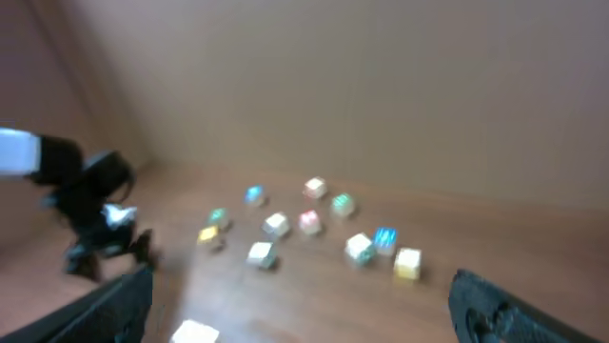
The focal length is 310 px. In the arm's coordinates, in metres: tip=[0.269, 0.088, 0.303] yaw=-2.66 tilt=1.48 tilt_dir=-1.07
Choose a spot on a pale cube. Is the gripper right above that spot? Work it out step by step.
Pale cube: pixel (406, 266)
Going straight down, the gripper lands: below the image
Offset right in the image ≈ 0.102 m
Offset up in the image ≈ 0.255 m
Image right, in the arm's axes = (cos(yaw), sin(yaw)) = (cos(-2.66), sin(-2.66)) = (-0.886, -0.463)
Image up, in the arm's axes = (-sin(yaw), cos(yaw)) = (0.463, -0.886)
Move = offset right × image right + offset up × image up = 0.102 × (-0.886, -0.463) + 0.255 × (0.463, -0.886) = (0.028, -0.273) m
Goal = tip + move = (0.269, 0.088) + (0.028, -0.273) = (0.297, -0.185) m
Length of the move = √(0.028² + (-0.273)²) = 0.274 m
Lined up (within 0.02 m)? 0.274 ≥ 0.02, so no
